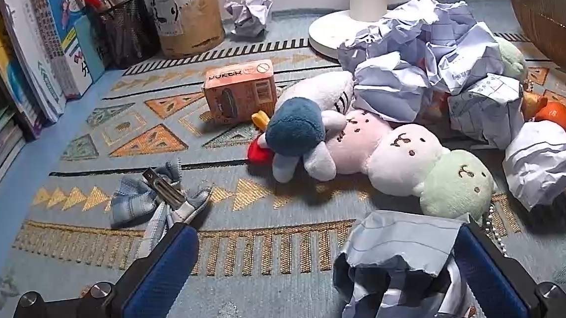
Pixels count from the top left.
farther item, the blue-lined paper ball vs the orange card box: orange card box
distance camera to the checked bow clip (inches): 7
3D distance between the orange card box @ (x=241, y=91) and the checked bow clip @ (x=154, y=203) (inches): 4
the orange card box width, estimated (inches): 2
